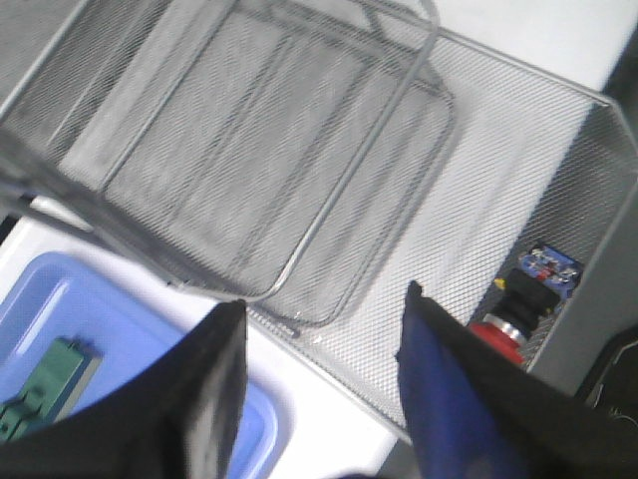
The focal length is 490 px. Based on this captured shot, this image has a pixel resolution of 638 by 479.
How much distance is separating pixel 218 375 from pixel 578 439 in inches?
2.41

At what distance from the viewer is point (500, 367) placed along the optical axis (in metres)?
0.084

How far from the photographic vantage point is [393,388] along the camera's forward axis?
1.439 ft

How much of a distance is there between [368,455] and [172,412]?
0.402 m

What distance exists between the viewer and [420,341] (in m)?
0.106

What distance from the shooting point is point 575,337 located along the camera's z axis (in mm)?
1079

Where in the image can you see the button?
(526, 294)

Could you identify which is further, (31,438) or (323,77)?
(323,77)

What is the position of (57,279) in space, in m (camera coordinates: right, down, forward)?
(-0.284, 0.068, 0.534)

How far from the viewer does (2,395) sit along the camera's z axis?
1.729 feet

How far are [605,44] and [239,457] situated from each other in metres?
0.508

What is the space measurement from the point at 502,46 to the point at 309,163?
0.732ft

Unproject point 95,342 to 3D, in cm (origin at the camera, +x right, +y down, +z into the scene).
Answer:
(-23.4, 13.1, 51.3)

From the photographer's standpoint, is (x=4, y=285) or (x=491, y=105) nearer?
(x=491, y=105)

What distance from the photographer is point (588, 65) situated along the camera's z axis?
0.455 meters

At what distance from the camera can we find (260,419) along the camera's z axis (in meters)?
0.454

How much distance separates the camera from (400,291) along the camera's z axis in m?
0.458

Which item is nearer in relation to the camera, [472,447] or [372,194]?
[472,447]
